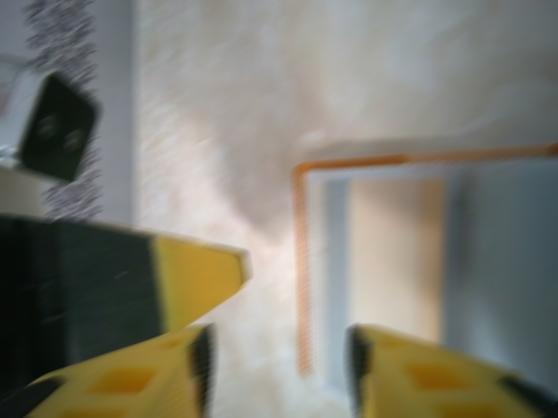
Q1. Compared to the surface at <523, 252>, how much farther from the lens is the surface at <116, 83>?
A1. About 416 millimetres.

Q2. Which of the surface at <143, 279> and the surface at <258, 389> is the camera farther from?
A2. The surface at <258, 389> is deeper.

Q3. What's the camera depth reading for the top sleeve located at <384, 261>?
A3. That's 116 millimetres.

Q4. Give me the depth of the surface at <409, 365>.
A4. Approximately 69 millimetres.

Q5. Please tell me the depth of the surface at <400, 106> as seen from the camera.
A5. 121 millimetres from the camera.

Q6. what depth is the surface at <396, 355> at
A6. I'd estimate 71 millimetres.

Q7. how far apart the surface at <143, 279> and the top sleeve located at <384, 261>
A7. It's about 82 millimetres.

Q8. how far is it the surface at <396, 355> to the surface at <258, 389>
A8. I get 185 millimetres.

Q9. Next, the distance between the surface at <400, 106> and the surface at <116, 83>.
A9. Approximately 495 millimetres.

